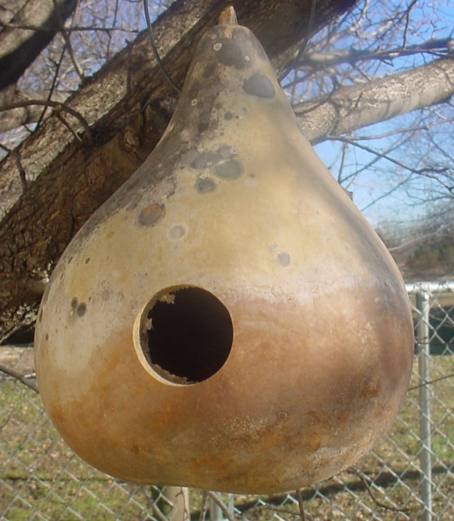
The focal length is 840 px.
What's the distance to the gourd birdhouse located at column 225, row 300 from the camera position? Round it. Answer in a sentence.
The estimated depth of the gourd birdhouse located at column 225, row 300 from the camera is 44 cm.
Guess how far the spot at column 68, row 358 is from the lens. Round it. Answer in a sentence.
The range from the camera to the spot at column 68, row 358 is 48 cm.
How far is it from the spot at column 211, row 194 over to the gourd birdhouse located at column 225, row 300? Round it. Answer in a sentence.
The segment joining the spot at column 211, row 194 and the gourd birdhouse located at column 225, row 300 has a length of 7 cm.
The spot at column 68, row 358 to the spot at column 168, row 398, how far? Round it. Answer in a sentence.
The direct distance between the spot at column 68, row 358 and the spot at column 168, row 398 works out to 7 cm.
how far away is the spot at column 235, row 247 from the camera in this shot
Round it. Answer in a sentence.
Measured from the camera, the spot at column 235, row 247 is 45 cm away.
